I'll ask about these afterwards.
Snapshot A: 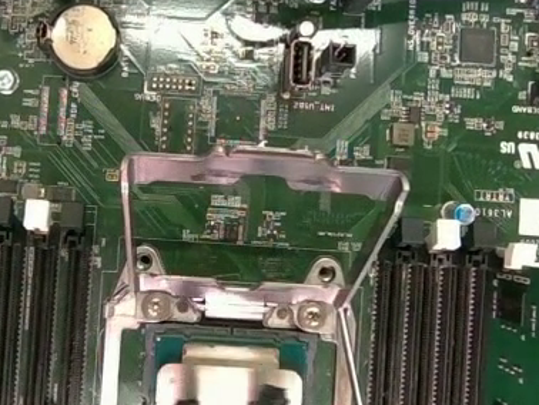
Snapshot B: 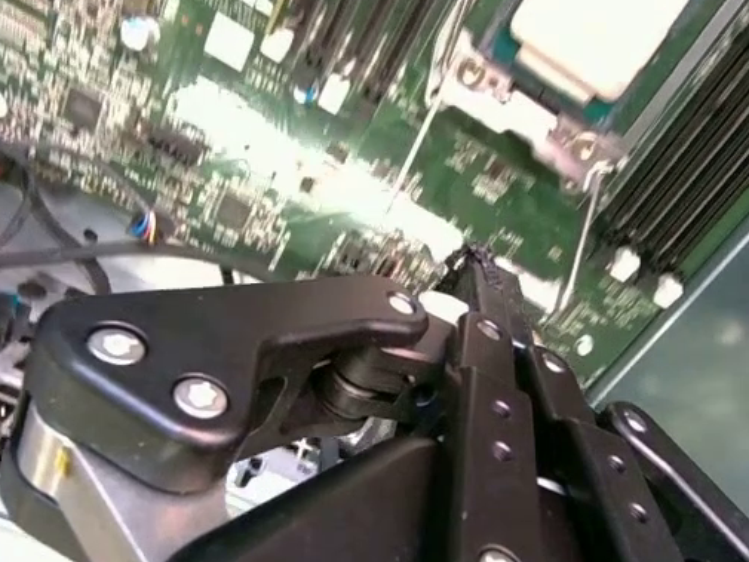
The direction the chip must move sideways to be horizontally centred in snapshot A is left.
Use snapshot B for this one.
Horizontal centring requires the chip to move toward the right.
